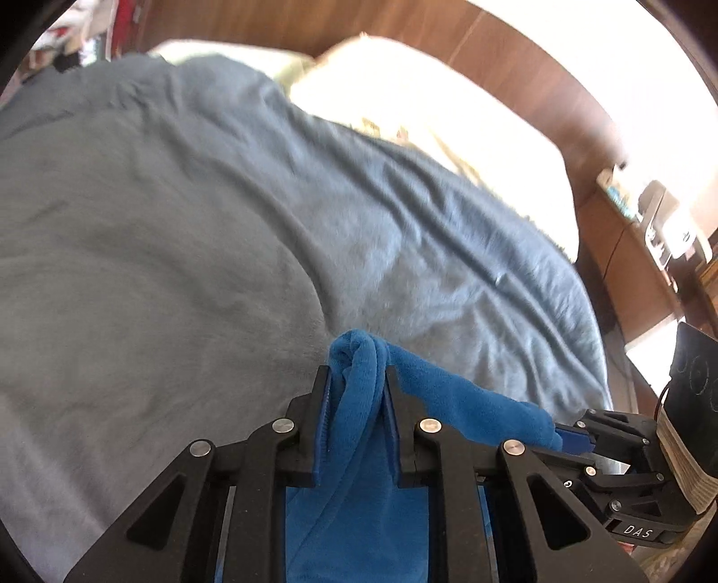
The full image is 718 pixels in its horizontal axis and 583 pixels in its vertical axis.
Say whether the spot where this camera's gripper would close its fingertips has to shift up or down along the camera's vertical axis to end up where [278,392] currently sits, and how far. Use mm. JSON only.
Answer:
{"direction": "down", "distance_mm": 24}

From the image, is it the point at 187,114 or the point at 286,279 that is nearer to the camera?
the point at 286,279

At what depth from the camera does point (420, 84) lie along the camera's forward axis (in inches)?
13.71

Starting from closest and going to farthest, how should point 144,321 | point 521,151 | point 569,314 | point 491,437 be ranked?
point 491,437 < point 144,321 < point 569,314 < point 521,151

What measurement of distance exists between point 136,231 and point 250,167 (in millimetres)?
143

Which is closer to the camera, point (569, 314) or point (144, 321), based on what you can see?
point (144, 321)

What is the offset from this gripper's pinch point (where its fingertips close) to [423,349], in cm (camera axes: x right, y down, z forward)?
(6.1, 0.3, 11.5)

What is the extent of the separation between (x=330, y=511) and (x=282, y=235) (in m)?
0.217

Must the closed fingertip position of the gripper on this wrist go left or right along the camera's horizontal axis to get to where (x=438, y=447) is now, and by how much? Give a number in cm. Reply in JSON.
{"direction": "right", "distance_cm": 2.4}

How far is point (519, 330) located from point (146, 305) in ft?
1.277

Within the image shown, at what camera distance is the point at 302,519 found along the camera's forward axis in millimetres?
99

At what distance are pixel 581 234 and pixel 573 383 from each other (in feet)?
1.945

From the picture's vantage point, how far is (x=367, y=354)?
12.1 centimetres

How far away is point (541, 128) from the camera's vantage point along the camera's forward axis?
50.3 centimetres

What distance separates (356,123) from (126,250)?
0.376m

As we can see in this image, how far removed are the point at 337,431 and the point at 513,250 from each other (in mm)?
344

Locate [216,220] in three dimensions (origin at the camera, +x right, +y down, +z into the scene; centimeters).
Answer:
(-12.7, -7.9, 22.0)

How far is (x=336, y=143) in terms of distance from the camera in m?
0.318

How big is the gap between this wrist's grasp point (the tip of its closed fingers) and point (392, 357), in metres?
0.021

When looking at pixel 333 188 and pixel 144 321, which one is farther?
pixel 333 188

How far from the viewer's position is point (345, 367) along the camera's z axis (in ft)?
0.411

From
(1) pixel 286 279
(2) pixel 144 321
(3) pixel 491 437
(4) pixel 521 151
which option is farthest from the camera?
(4) pixel 521 151

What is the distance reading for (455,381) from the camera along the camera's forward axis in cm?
13.8

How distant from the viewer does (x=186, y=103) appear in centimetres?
26.6

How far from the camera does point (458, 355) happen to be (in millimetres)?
255

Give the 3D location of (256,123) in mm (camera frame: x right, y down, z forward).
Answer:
(-134, -247, 295)

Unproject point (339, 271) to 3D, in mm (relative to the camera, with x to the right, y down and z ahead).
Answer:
(-15, -32, 243)
